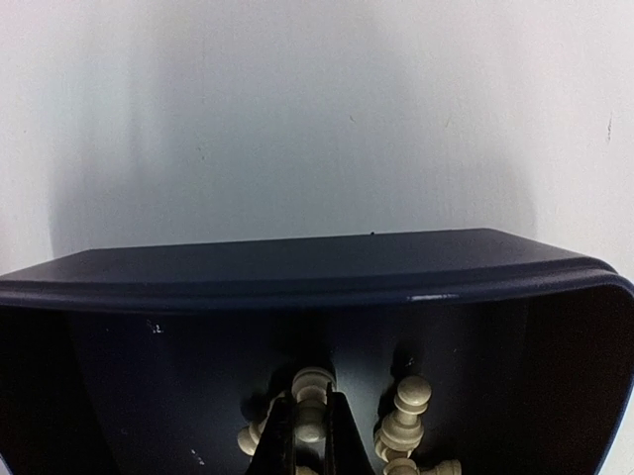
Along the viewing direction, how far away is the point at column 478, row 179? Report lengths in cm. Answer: roughly 10.5 cm
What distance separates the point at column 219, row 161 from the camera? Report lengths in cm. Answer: roughly 10.7 cm
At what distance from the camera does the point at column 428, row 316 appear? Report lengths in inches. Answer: roughly 4.3 in
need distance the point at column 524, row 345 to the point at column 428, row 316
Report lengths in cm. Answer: roughly 4.2 cm
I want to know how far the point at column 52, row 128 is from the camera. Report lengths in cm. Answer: roughly 10.7 cm
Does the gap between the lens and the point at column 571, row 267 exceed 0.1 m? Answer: no
